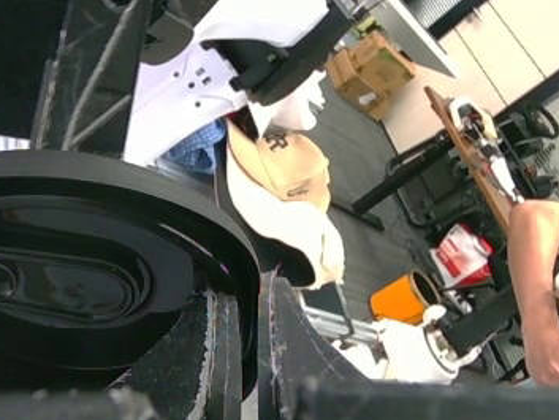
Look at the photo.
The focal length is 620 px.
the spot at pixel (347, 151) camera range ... 4.1 m
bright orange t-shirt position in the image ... can't see any bright orange t-shirt
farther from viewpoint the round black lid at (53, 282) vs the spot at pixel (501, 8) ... the spot at pixel (501, 8)
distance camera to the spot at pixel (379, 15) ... 1.1 m
